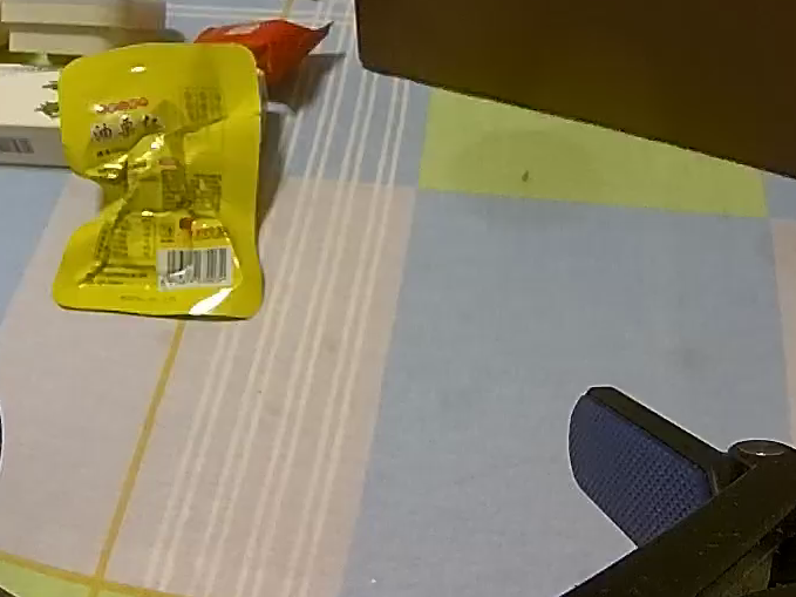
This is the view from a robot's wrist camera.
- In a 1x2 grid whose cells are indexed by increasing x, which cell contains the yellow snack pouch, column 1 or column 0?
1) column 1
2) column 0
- 2)
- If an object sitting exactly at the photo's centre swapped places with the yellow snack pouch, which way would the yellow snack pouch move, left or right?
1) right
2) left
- 1)
